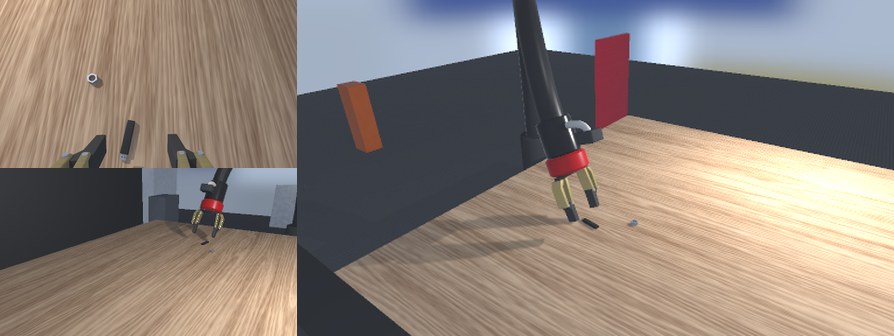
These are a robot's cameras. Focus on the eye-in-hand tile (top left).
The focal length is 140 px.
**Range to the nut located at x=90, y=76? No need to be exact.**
8 inches

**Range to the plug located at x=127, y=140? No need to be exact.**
7 inches

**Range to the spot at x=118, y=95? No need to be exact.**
8 inches

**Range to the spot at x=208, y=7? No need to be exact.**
10 inches

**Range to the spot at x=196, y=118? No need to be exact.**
8 inches

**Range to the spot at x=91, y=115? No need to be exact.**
7 inches

